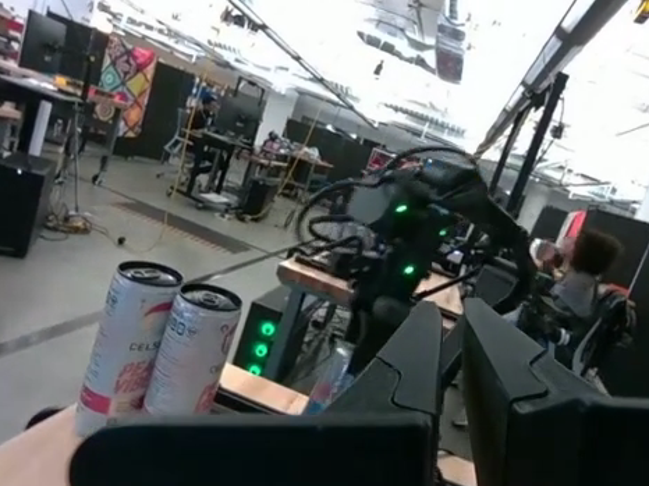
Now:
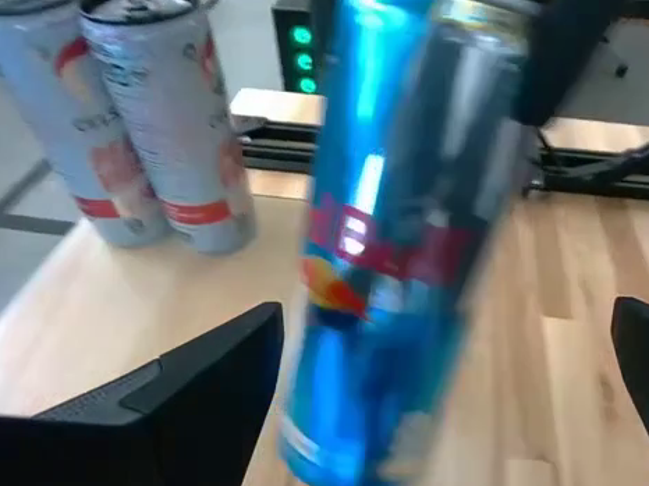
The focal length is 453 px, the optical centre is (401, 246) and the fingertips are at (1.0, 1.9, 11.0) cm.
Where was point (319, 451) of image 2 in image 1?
out of view
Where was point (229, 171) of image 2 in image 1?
[202, 404]
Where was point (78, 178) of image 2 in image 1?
[102, 377]
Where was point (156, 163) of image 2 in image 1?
[163, 383]
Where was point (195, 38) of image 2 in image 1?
[230, 323]
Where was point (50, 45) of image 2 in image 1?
[151, 301]
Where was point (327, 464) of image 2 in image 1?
out of view
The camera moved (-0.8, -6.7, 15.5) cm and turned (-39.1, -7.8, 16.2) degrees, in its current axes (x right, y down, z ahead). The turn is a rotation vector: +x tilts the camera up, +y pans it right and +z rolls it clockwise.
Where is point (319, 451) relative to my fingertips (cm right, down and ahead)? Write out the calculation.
In image 1: out of view, so can't triangulate
Depth by eye ≈ 12.3 cm
Right of the camera = (x - centre x) × depth / focal length = (319 - 401) × 12.3 / 453 = -2.2 cm
Down from the camera = (y - centre y) × depth / focal length = (451 - 246) × 12.3 / 453 = 5.6 cm
Offset = (right, down, depth) - fingertips = (-2.2, 5.6, 12.3) - (1.0, 1.9, 11.0) = (-3.2, 3.7, 1.3) cm
Between the fingers? no
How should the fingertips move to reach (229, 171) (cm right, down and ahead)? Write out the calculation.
In image 1: (202, 404)
Lens distortion: small
With the camera's turn undone = (202, 404) rotated by (39.1, 7.8, -16.2) degrees = (282, 125)
Shift in x = 282 - 229 = 53 px
Pixels from centre = 282 - 401 = -119 px
Depth = (focal length × move right - pixels from centre × move ahead) / shift = (453 × (-0.8) - (-119) × 15.5) / 53 = (-362.4 - (-1844.5)) / 53 = 1482.1 / 53 = 28.0 cm
Right of the camera = (x - centre x) × depth / focal length = (229 - 401) × 28.0 / 453 = -10.6 cm
Down from the camera = (y - centre y) × depth / focal length = (171 - 246) × 28.0 / 453 = -4.6 cm
Offset = (right, down, depth) - fingertips = (-10.6, -4.6, 28.0) - (1.0, 1.9, 11.0) = (-11.6, -6.5, 17.0) cm
Between the fingers? no
